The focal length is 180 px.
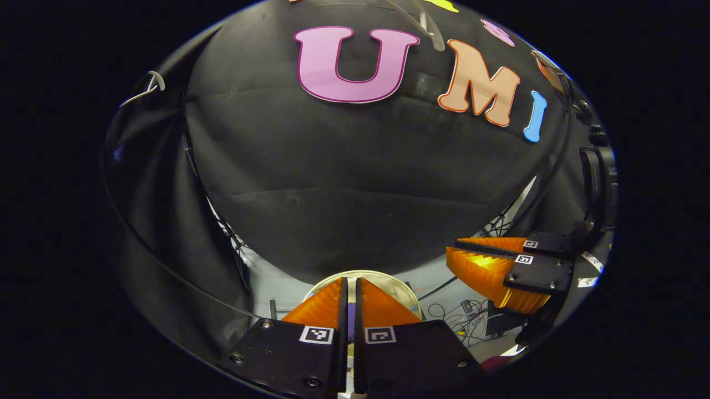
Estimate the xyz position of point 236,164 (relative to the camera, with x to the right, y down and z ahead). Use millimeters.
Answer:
(-327, -122, 403)

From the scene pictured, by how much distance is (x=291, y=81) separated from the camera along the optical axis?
1.002ft

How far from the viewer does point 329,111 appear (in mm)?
373

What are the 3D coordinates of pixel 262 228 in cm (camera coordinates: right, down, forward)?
(-31.8, 9.7, 55.0)

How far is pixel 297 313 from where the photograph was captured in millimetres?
88

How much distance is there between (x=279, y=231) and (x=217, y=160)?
13.54 inches

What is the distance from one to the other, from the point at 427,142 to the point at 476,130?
0.604 feet

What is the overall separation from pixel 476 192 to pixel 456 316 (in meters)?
0.84

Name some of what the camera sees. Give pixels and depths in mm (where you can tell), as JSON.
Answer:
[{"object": "laundry hamper", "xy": [402, 285]}, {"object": "black cloth wall", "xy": [355, 183], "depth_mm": 514}]

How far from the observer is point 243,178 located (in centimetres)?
43.2

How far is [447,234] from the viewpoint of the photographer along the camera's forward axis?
0.73 m

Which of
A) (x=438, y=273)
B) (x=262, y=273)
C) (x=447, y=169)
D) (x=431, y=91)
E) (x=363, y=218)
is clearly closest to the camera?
(x=431, y=91)

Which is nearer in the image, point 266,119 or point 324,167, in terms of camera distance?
point 266,119

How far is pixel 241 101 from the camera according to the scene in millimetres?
302

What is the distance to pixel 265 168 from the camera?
0.43 metres

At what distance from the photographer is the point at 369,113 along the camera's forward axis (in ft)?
1.27

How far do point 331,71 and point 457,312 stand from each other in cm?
135.8

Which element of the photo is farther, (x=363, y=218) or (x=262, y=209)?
(x=363, y=218)
